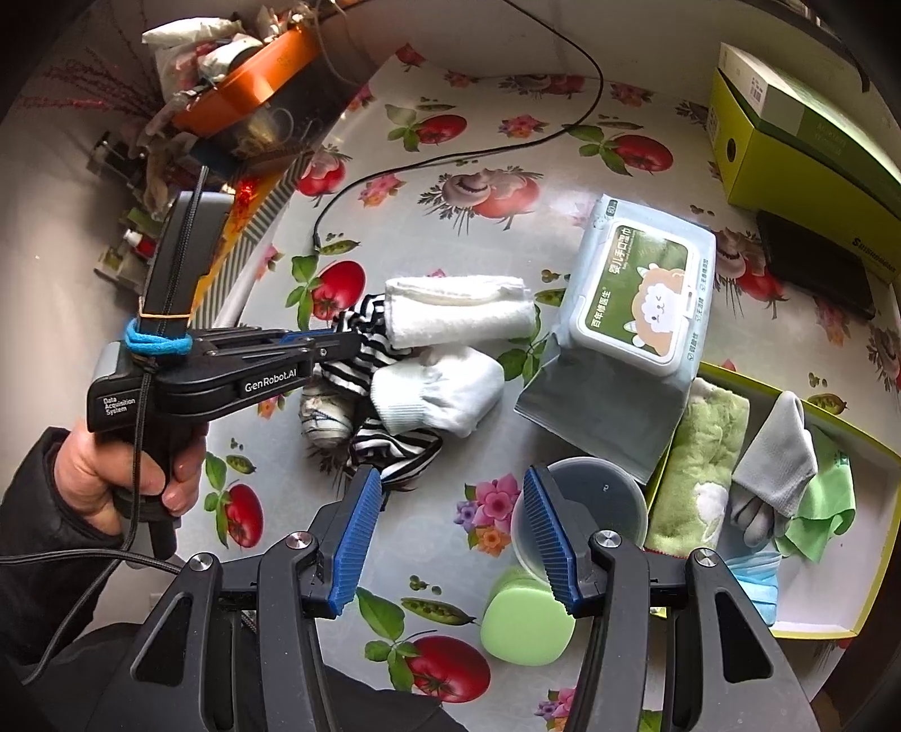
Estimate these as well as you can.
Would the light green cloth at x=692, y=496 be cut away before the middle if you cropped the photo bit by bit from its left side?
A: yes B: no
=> B: no
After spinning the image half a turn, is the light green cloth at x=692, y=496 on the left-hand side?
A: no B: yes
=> B: yes
